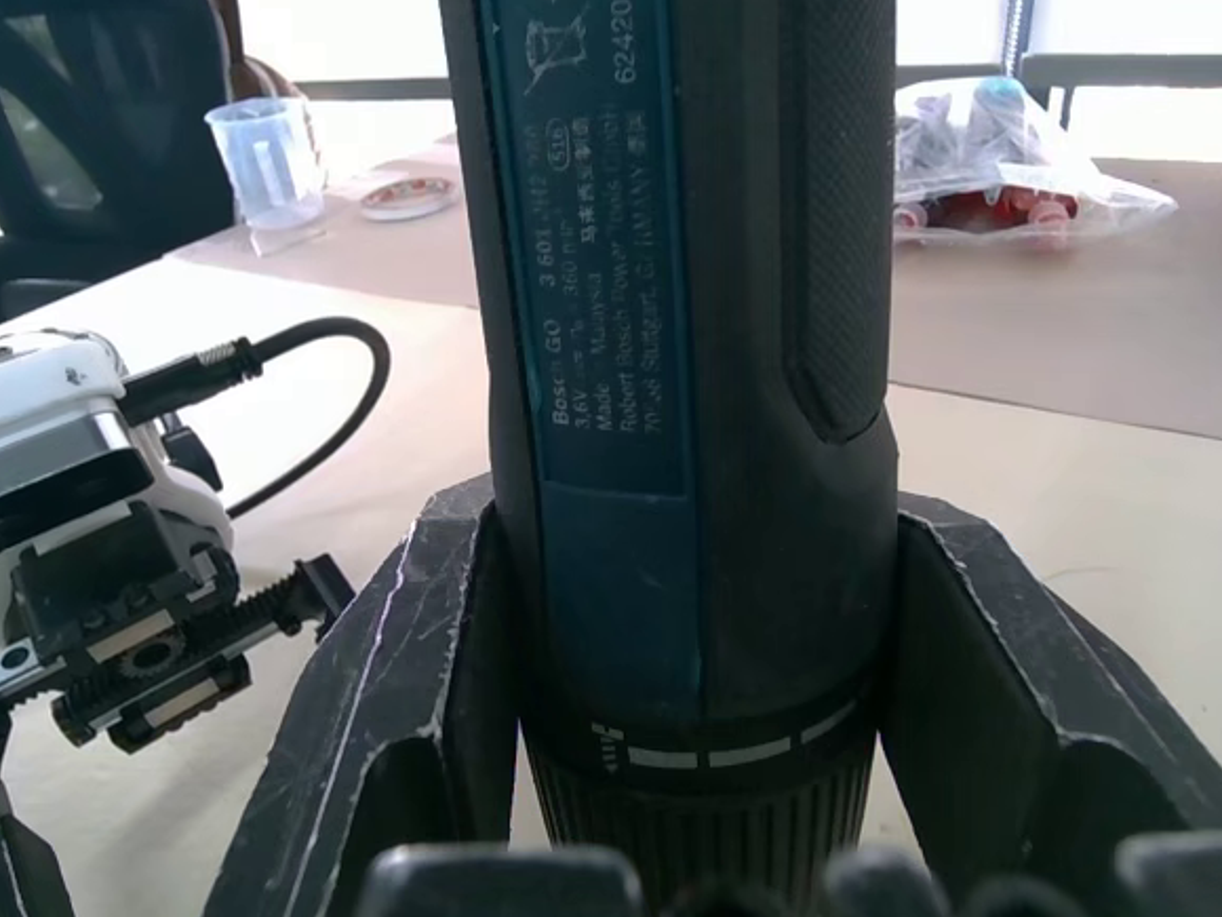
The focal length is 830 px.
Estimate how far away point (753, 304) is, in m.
0.060
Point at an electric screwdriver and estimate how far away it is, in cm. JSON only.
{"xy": [673, 76], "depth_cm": 5.7}
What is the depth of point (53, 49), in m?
1.077
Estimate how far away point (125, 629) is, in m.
0.194
